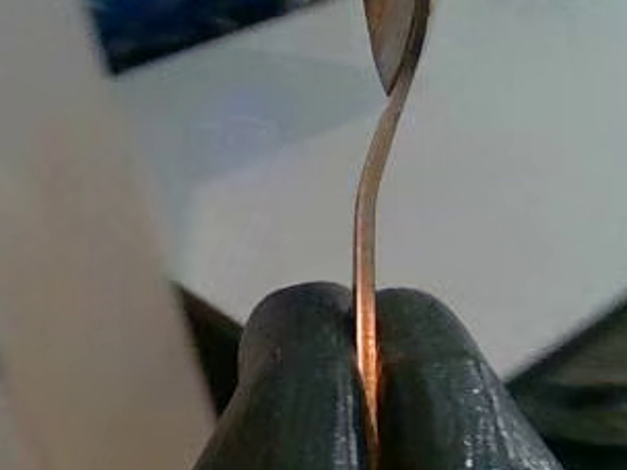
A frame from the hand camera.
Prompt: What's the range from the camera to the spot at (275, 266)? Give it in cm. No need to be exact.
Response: 45 centimeters

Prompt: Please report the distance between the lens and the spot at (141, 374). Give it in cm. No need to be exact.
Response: 41 centimeters

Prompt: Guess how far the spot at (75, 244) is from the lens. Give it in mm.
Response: 371 millimeters

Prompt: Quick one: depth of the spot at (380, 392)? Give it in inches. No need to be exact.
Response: 3 inches

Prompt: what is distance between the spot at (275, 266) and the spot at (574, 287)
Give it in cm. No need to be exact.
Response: 15 centimeters

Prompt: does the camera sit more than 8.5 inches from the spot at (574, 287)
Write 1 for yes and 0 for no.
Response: 1

